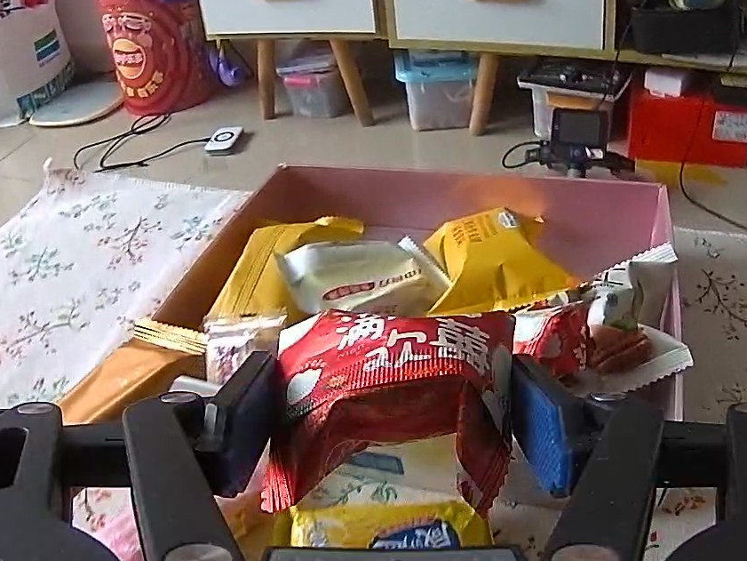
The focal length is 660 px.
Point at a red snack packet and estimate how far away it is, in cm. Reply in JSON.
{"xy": [366, 381], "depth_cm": 11.6}
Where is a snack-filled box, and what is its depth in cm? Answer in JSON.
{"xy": [598, 220], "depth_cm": 38.9}
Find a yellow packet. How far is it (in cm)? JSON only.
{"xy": [489, 257], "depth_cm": 31.2}
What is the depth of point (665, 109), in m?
1.04
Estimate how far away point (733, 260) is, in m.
0.38
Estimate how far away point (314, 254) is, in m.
0.33
